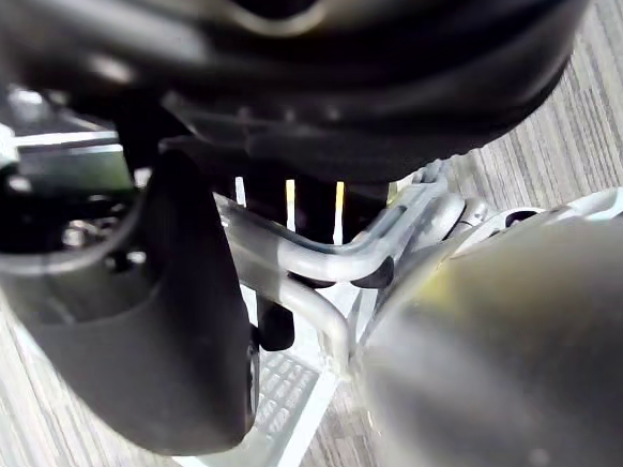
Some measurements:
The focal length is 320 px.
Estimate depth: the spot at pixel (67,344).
About 5.1 centimeters.
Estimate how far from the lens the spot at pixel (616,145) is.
I'd say 52.4 centimeters.
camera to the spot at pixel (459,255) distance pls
I'd estimate 9.2 centimeters.
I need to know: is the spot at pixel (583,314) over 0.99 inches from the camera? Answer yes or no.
yes
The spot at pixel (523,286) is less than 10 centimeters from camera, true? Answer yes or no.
yes
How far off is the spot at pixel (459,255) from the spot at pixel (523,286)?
Roughly 3.0 centimeters.
